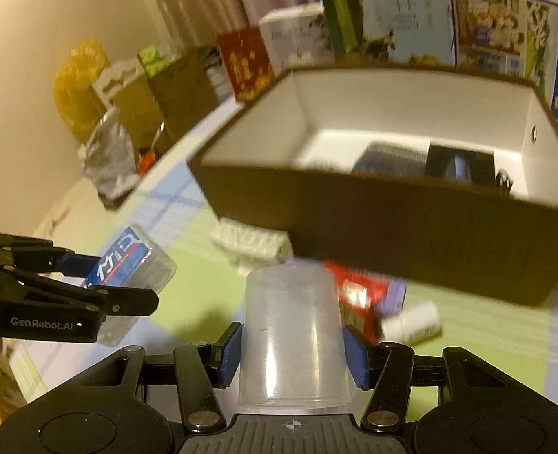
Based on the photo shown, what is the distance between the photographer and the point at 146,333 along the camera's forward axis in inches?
11.62

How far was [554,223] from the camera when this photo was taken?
135 mm

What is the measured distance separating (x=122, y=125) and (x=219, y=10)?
33.10 inches

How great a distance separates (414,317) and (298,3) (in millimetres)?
1508

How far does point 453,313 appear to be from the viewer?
0.223 m

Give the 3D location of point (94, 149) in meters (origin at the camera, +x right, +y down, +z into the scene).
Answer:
(-0.724, -0.319, 1.017)

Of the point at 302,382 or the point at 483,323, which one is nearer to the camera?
the point at 302,382

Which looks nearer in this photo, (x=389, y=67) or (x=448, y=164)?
(x=448, y=164)

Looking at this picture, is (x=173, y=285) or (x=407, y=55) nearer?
(x=173, y=285)

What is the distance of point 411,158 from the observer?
337 millimetres

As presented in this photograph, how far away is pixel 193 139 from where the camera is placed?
1.934 ft

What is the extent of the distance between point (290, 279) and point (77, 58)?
1700 millimetres

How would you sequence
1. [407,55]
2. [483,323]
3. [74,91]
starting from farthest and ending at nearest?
[74,91], [407,55], [483,323]

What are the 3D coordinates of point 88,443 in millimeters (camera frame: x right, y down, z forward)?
(-38, 40, 39)

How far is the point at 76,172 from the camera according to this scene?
1452 millimetres

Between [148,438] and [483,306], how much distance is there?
0.879 feet

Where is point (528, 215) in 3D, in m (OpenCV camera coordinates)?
(0.155, -0.012, 0.144)

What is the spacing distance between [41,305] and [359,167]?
0.330 meters

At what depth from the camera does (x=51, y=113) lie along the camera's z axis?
4.026 ft

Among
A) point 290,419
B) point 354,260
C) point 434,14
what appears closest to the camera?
point 290,419

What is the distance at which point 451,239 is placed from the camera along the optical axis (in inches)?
7.67

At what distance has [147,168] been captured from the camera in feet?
3.527
